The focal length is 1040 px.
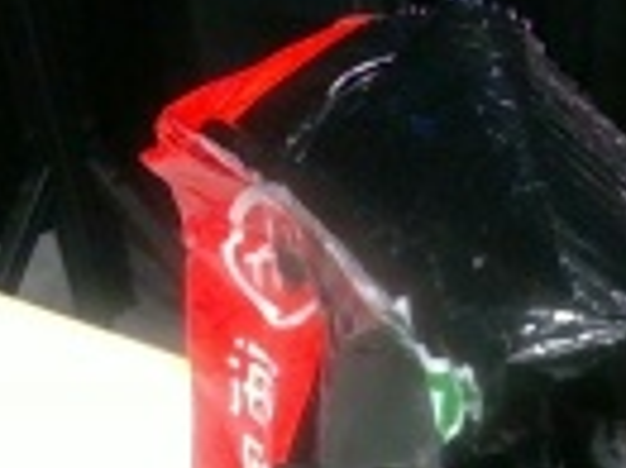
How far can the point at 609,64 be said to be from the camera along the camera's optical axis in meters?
2.22

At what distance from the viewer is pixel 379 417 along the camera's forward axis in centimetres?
8.5

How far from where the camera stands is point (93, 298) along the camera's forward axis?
183.9cm

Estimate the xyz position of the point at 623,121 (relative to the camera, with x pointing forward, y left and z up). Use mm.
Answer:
(2260, -677, 242)

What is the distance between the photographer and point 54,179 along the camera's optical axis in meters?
1.74

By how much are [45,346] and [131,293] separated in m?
1.26

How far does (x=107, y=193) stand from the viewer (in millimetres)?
1755

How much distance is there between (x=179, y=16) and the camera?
1582 mm

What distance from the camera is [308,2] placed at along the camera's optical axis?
1.60 meters

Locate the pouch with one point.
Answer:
(432, 198)

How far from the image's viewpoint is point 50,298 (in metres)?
1.90

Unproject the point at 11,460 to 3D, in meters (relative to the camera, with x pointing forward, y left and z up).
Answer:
(0.525, 0.151, -0.115)

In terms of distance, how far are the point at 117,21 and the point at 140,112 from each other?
0.14 m
